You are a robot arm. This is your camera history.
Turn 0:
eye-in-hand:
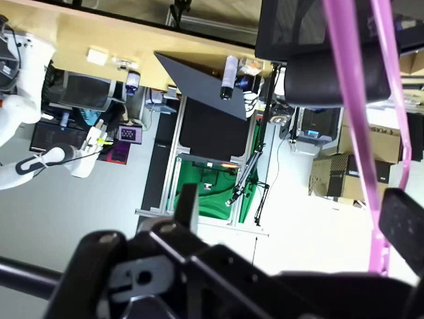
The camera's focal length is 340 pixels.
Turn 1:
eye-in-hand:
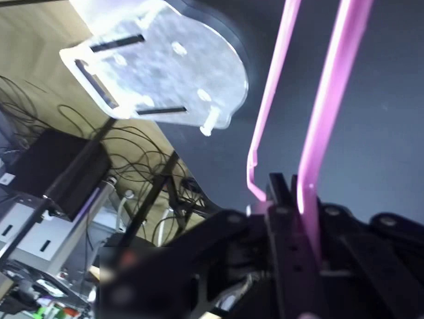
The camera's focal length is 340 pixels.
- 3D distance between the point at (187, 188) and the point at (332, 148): 1.77 metres
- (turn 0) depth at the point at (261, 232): 3.72 metres
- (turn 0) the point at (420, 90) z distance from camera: 2.94 metres
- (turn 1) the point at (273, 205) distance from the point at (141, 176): 2.27 metres
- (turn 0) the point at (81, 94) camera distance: 3.34 metres
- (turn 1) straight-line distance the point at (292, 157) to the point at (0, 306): 3.10 metres
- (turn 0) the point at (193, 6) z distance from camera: 2.59 metres
